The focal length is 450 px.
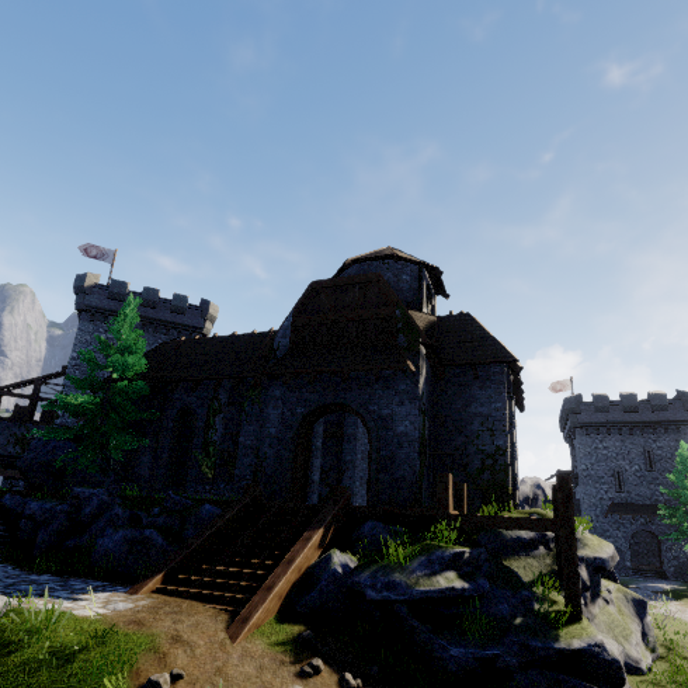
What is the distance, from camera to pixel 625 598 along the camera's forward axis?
13.9 meters

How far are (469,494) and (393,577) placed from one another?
27.4 ft

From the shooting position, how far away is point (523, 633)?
8740mm

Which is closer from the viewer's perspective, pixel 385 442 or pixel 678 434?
pixel 385 442

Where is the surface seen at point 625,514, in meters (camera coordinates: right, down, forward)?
(26.48, 16.15, 39.65)

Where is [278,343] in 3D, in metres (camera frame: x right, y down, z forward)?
(-2.62, 0.07, 18.64)

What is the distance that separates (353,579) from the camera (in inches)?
372

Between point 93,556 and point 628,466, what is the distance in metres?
45.9

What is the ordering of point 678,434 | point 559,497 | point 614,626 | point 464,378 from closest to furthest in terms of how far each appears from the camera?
point 559,497 < point 614,626 < point 464,378 < point 678,434

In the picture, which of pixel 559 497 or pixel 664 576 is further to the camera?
pixel 664 576

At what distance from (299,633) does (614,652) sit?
22.3ft

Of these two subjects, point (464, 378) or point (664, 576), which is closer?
point (464, 378)

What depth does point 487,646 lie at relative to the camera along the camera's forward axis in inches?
327

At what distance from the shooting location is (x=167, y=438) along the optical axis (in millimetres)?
22898

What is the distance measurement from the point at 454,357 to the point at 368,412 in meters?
4.81

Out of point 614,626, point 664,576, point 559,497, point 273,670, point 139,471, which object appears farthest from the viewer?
point 664,576

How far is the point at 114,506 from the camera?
1366 cm

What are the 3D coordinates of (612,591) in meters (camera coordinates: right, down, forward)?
(9.01, 8.33, 13.96)

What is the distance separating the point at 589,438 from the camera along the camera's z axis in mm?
43787

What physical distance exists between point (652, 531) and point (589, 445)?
9198mm

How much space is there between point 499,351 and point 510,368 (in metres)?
0.96

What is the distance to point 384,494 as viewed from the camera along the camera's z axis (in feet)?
48.6

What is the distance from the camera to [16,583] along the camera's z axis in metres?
10.1
